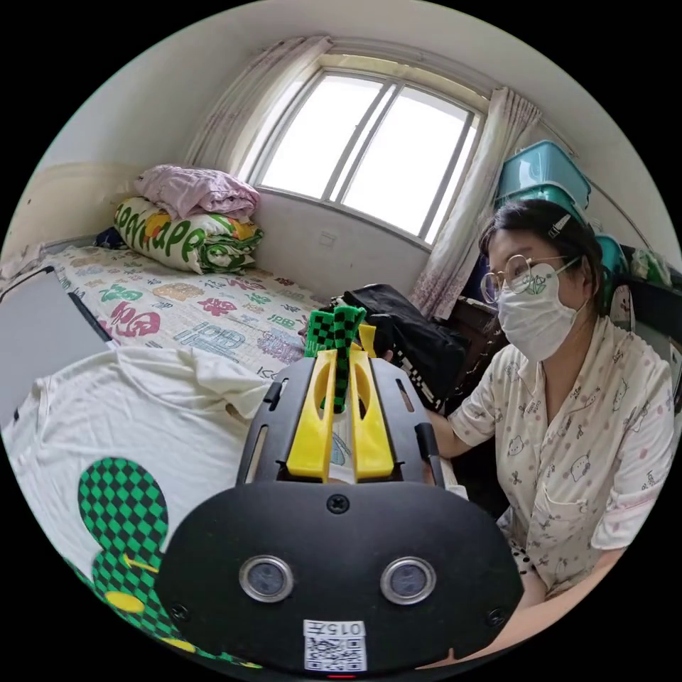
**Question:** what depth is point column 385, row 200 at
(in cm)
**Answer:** 151.1 centimeters

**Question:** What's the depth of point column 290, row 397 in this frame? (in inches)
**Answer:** 3.4 inches

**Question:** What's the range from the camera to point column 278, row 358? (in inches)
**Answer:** 23.3 inches

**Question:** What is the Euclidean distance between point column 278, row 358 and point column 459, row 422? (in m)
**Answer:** 0.559 meters

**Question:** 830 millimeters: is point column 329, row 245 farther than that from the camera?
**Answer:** Yes

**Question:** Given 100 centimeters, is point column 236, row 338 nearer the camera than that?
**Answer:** Yes

